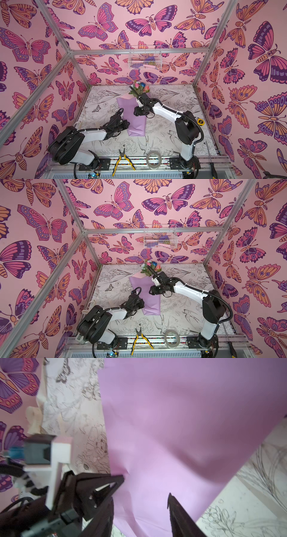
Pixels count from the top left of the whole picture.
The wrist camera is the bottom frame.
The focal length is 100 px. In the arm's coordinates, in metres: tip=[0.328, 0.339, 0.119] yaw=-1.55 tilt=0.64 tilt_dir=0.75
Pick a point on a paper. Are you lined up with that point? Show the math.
Paper: pixel (178, 420)
Going straight down, the gripper lands at: (164, 473)
Gap right in the picture: about 0.025 m
Gap up in the picture: about 0.091 m
Picture right, in the arm's axes = (cos(yaw), sin(yaw)) = (cos(-1.55), sin(-1.55)) = (0.021, -1.000)
Picture up, in the arm's axes = (-sin(yaw), cos(yaw)) = (1.000, 0.021)
Move = gap right * picture right + gap up * picture up = 0.025 * (0.021, -1.000) + 0.091 * (1.000, 0.021) = (0.092, -0.023) m
Goal = tip + move = (0.328, 0.339) + (0.092, -0.023) = (0.420, 0.316) m
Distance to move = sqrt(0.092^2 + (-0.023)^2) = 0.095 m
Lined up (within 0.02 m)? 0.095 >= 0.02, so no
